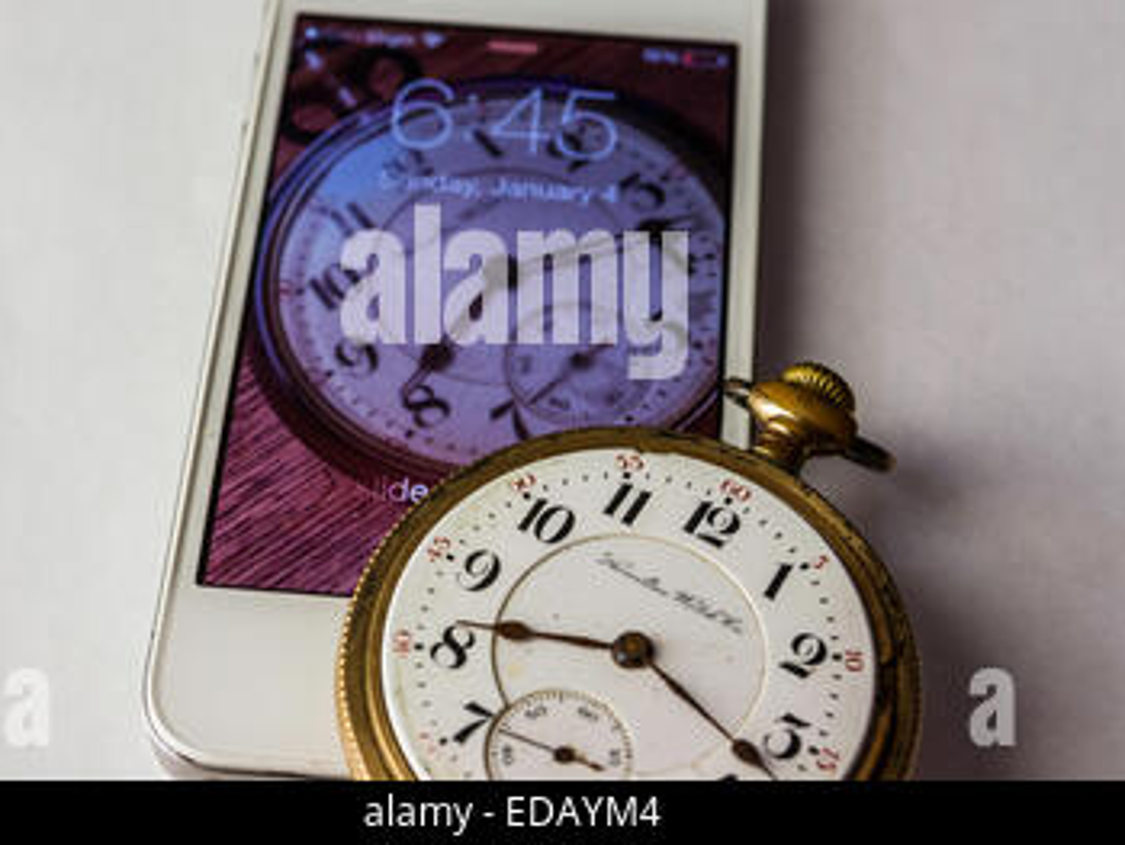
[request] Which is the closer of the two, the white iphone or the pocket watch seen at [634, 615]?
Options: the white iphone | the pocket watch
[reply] the pocket watch
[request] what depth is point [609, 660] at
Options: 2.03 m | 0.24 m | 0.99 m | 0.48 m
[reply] 0.24 m
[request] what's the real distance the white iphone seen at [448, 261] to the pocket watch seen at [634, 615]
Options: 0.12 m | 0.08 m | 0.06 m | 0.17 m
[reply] 0.06 m
